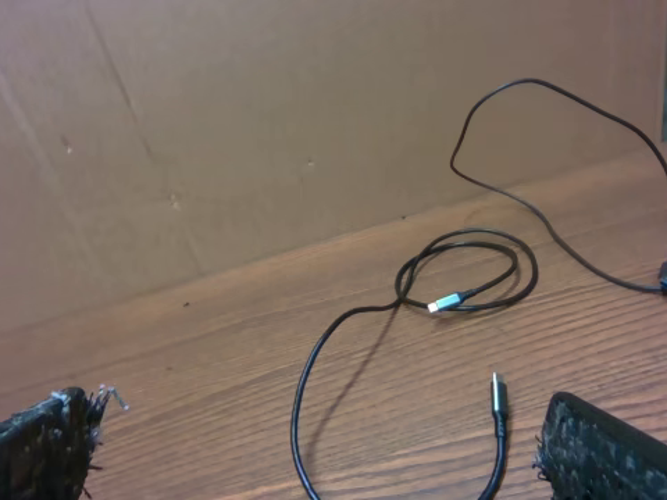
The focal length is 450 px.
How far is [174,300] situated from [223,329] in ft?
0.455

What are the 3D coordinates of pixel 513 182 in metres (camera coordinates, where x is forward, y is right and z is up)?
(0.629, 0.250, 0.094)

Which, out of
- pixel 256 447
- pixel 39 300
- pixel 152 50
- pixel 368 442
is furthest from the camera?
pixel 39 300

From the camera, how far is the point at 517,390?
318 millimetres

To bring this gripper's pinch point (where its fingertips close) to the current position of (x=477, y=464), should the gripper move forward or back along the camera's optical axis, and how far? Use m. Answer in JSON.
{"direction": "forward", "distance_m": 0.182}

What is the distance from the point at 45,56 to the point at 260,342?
42.8cm

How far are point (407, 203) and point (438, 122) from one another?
115mm

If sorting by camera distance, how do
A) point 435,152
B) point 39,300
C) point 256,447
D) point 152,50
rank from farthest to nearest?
1. point 39,300
2. point 435,152
3. point 152,50
4. point 256,447

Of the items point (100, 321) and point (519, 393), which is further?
point (100, 321)

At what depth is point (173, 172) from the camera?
1.944ft

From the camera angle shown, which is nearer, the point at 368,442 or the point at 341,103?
the point at 368,442

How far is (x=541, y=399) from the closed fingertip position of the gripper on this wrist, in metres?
0.263

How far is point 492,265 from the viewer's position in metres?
0.465

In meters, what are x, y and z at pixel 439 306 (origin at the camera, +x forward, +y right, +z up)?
(0.408, 0.096, -0.051)

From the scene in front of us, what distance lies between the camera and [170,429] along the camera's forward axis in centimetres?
38.1

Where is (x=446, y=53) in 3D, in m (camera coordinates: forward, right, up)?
(0.554, 0.139, 0.242)

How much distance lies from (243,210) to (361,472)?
408 millimetres

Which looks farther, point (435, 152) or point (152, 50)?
point (435, 152)

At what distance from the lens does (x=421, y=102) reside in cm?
57.7

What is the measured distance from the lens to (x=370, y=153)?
599 millimetres

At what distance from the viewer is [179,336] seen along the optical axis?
51.4 cm

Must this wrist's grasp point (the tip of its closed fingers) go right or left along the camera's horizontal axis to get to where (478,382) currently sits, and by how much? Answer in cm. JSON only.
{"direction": "right", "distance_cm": 10.9}

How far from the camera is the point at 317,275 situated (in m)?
0.553

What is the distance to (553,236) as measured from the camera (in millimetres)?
479

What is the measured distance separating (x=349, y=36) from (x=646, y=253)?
394 millimetres

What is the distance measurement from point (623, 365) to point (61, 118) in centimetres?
64.2

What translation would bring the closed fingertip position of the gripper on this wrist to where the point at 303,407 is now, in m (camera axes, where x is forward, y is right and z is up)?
(0.266, -0.022, -0.092)
